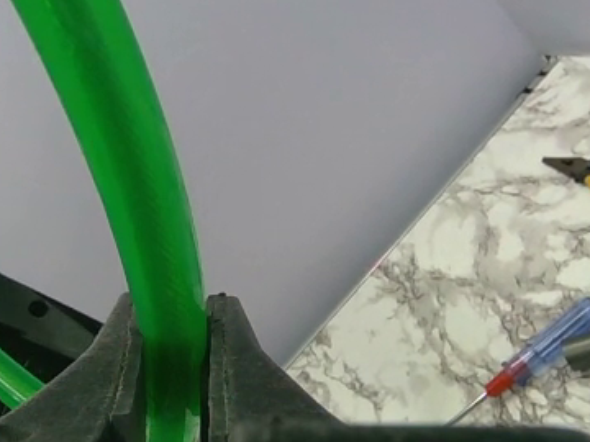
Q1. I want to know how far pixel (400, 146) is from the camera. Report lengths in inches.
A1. 35.2in

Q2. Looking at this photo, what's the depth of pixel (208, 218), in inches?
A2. 32.6in

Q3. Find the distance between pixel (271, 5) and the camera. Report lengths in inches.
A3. 30.9in

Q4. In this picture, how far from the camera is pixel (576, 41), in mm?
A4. 847mm

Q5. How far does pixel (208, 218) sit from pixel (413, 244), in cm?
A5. 26.3cm

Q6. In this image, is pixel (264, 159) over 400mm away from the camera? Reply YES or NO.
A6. YES

